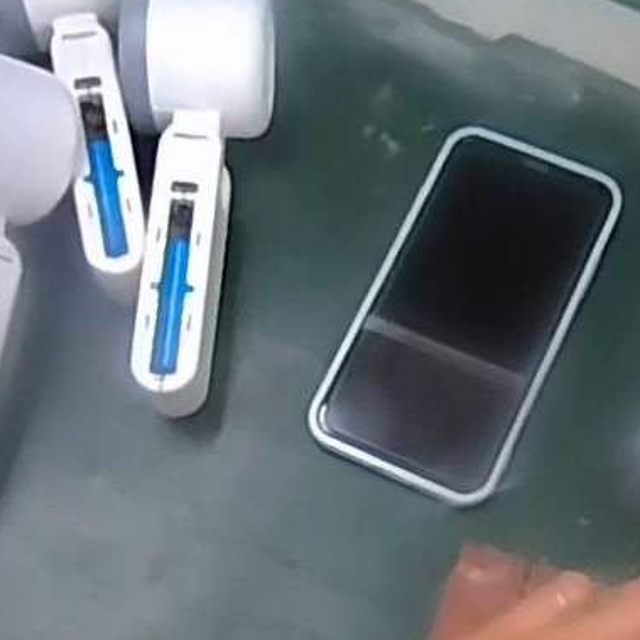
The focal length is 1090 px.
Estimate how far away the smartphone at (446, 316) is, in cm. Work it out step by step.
Opposite edges: (545, 149), (393, 480)
Physical span across the view ≈ 13.9 cm
Span in the image = √((545 − 393)² + (480 − 149)²) = 364 px
Depth = focal length × physical span ÷ span in the image = 1090 × 13.9 ÷ 364 = 41.6 cm
